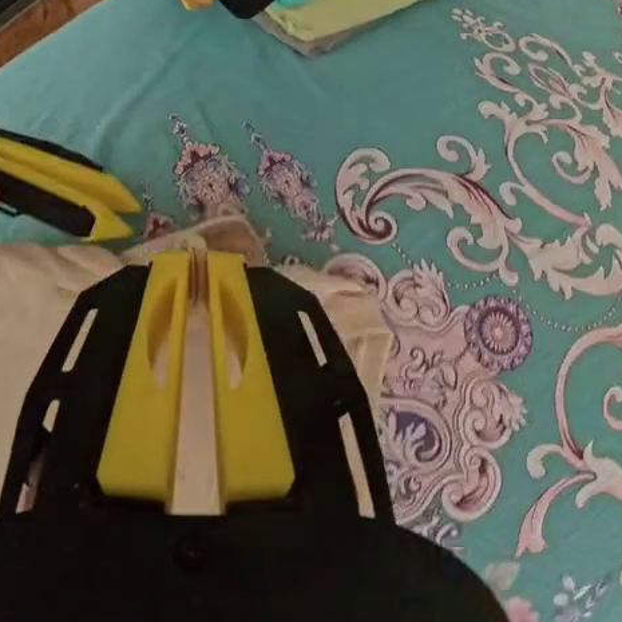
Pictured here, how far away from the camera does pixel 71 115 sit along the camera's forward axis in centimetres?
34.6

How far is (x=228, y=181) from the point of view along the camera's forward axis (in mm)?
309

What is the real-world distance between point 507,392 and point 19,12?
9.699ft

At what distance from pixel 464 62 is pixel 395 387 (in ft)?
1.046

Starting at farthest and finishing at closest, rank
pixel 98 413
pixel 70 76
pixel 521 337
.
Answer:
pixel 70 76 → pixel 521 337 → pixel 98 413

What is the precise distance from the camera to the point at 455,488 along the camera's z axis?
243mm

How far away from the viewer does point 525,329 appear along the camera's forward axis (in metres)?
0.264

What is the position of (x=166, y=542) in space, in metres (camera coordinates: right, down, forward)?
(-0.018, 0.035, 0.047)

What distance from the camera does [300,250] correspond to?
0.950ft

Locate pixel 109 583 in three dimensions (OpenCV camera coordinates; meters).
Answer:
(-0.024, 0.039, 0.040)

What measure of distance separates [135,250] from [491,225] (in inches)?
11.52

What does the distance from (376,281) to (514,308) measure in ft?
0.348

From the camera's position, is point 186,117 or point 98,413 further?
point 186,117

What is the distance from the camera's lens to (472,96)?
0.316 m

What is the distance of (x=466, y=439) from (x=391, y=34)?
0.387 m

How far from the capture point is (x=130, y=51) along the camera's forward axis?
368mm

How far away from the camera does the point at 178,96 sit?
33.9cm

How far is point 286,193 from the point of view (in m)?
0.303

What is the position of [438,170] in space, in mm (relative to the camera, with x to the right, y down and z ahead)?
(110, -110, 299)

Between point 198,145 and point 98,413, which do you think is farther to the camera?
point 198,145

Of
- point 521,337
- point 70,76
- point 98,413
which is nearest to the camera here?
point 98,413

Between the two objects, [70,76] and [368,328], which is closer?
[368,328]

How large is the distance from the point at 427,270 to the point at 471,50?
25.6cm
